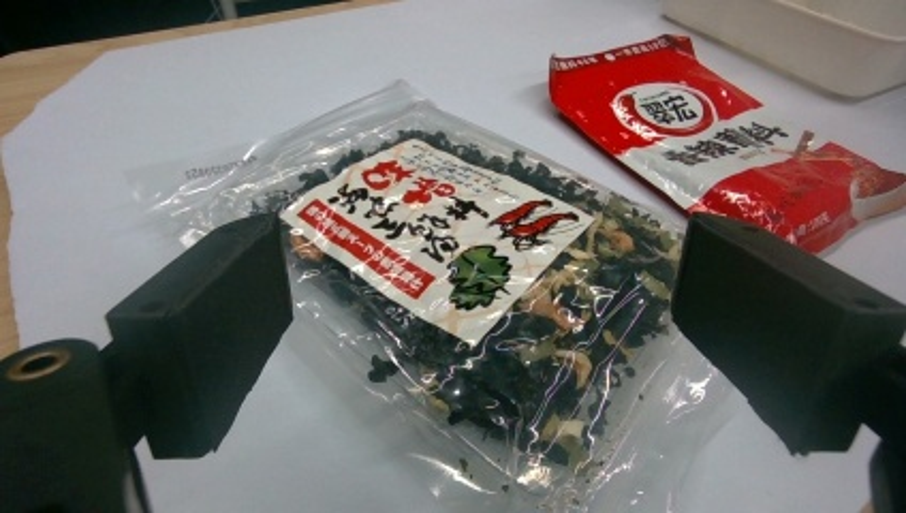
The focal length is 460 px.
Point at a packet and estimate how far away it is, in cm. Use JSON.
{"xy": [733, 163], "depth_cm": 28.0}
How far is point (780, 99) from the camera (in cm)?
37.3
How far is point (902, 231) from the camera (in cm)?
26.9
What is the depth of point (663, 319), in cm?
19.3
